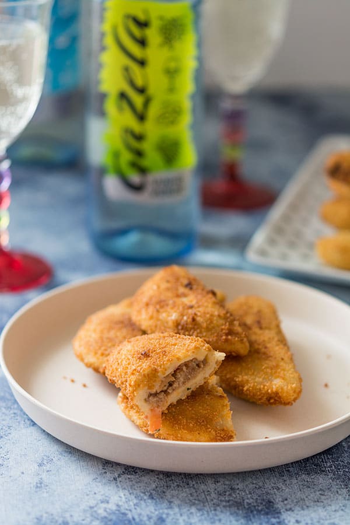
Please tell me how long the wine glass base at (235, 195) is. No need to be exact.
roughly 7 centimetres

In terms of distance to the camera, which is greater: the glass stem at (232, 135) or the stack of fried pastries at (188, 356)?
the glass stem

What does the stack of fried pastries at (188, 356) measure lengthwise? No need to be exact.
roughly 13 centimetres

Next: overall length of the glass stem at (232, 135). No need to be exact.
roughly 8 centimetres

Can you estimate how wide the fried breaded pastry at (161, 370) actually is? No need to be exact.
roughly 5 centimetres

